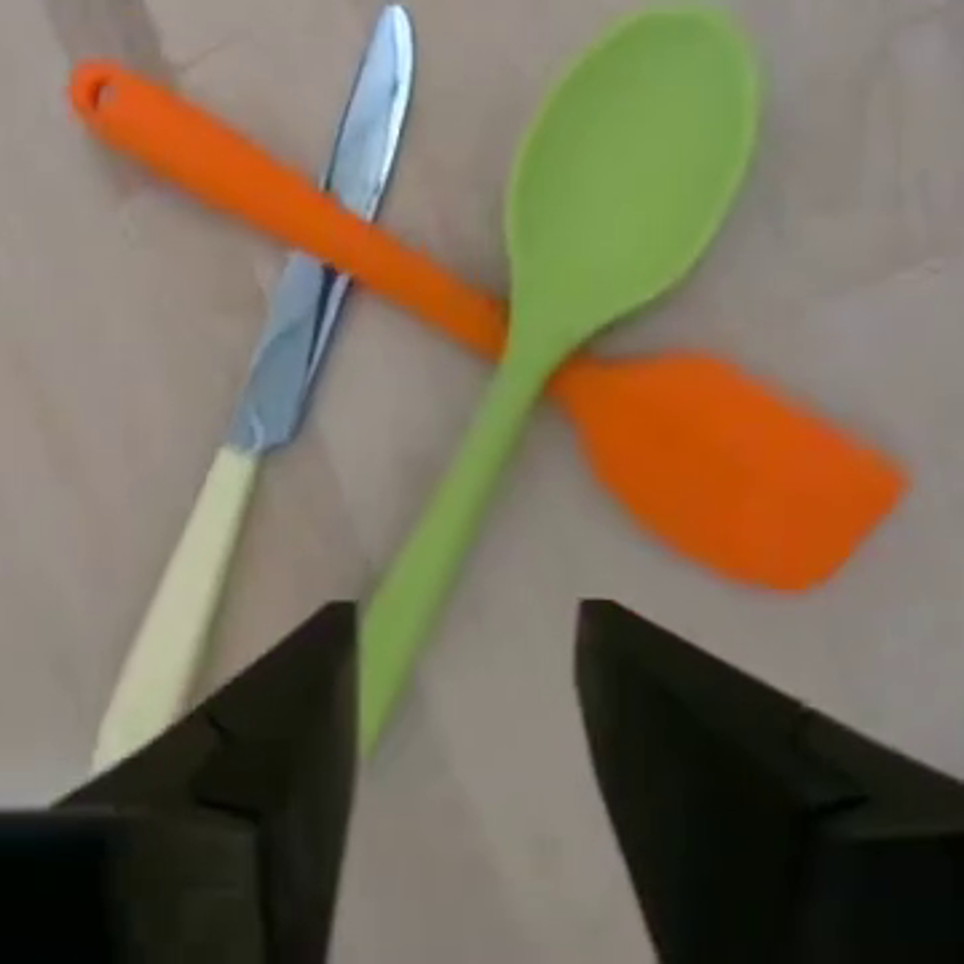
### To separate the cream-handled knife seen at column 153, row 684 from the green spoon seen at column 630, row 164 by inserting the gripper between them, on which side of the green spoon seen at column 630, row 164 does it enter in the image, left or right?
left

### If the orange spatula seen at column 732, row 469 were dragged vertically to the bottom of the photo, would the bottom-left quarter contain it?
no

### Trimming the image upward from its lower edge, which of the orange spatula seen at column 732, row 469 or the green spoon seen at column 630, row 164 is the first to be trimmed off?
the orange spatula

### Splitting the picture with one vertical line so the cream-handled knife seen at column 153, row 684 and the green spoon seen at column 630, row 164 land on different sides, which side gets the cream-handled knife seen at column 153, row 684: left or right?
left

